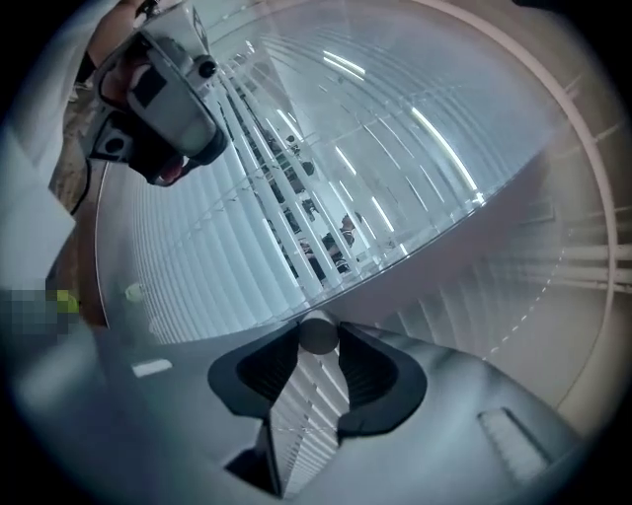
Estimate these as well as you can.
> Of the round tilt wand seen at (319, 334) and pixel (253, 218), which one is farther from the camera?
Pixel (253, 218) is more distant.
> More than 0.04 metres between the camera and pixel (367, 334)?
Yep.
